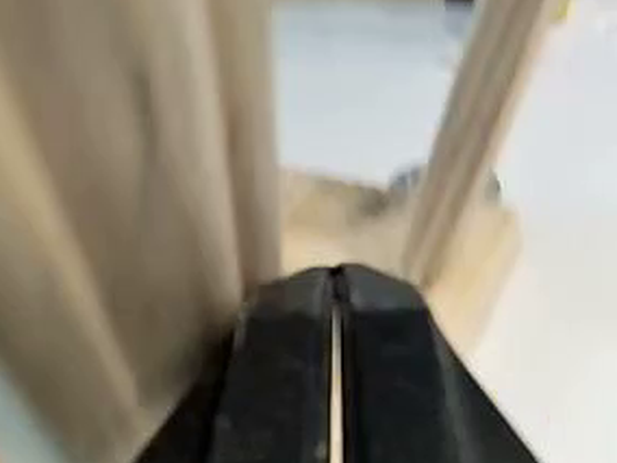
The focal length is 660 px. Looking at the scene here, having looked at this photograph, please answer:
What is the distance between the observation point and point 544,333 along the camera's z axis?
0.25 metres

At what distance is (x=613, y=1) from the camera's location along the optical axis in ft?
1.75

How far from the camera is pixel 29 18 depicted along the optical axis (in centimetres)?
6.5

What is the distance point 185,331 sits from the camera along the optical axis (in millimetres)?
82

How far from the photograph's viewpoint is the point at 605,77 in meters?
0.43
